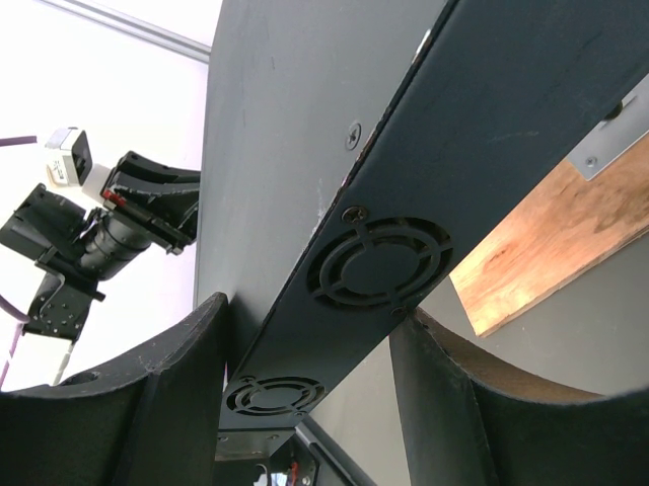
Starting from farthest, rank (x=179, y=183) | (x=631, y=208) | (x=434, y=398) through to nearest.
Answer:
(x=179, y=183) > (x=631, y=208) > (x=434, y=398)

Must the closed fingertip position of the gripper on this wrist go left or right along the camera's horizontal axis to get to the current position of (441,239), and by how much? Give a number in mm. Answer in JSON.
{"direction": "right", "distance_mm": 32}

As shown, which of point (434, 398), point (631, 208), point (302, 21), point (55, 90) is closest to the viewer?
point (434, 398)

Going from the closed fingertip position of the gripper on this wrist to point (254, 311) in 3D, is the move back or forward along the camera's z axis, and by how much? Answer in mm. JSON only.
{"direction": "back", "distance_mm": 26}

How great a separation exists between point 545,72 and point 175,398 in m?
0.091

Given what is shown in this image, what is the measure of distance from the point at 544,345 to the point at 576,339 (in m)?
0.030

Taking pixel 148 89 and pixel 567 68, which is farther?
pixel 148 89

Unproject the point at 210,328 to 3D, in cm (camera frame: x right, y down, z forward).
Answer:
(-3.1, 2.2, 10.8)

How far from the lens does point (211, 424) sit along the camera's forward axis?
10.5 cm

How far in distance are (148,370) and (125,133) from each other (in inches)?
35.54

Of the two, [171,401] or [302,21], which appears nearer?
[171,401]

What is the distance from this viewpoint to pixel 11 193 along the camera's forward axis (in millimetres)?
756

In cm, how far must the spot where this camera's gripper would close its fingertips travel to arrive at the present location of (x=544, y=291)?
29.0

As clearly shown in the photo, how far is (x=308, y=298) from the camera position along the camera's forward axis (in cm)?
10.6

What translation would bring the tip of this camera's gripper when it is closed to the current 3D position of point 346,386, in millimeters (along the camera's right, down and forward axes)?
(38, 201, 477)

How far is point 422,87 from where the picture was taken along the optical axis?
6.5 centimetres

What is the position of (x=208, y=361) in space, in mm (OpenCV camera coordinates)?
(-30, 30, 103)

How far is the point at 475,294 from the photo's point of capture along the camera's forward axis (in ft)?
1.388

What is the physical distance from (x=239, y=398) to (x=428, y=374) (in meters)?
0.084

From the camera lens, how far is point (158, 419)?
72 millimetres

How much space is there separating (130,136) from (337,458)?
0.756m

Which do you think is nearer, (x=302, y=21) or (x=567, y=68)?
(x=567, y=68)

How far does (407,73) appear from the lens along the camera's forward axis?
0.208 ft

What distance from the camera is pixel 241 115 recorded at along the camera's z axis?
0.649 feet

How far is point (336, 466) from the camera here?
0.612 m

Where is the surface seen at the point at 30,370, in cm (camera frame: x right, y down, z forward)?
(-34.1, 14.4, 45.6)

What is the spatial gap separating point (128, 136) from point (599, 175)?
0.854 meters
